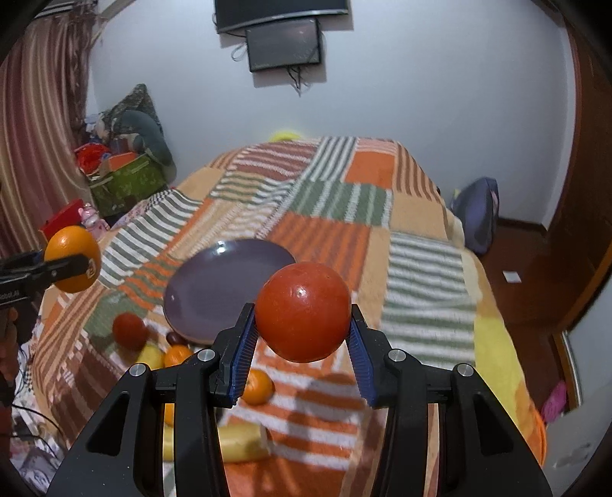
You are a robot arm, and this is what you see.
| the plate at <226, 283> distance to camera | 32 cm. |
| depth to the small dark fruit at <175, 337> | 24 cm. |
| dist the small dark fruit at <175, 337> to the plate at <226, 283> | 11 cm. |
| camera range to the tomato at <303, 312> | 9 cm. |
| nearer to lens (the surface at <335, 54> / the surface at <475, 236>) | The surface at <335, 54>. |
